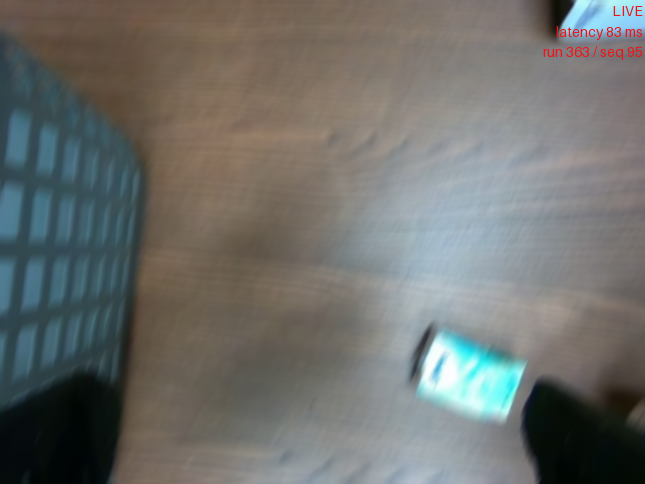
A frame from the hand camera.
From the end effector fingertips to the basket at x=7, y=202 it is 193 millimeters.
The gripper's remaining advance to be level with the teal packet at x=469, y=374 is 192 millimeters.
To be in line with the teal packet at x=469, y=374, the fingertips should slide 119 millimeters right.
